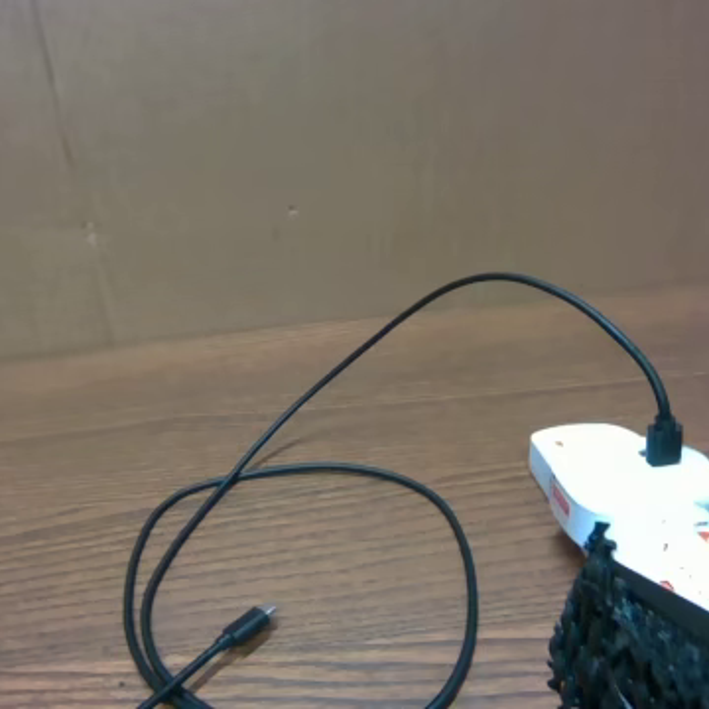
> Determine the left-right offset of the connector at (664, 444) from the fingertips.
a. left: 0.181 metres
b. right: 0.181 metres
b.
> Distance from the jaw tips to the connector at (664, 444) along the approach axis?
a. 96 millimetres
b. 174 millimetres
b.
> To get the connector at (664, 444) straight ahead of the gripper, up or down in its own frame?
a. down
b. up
a.
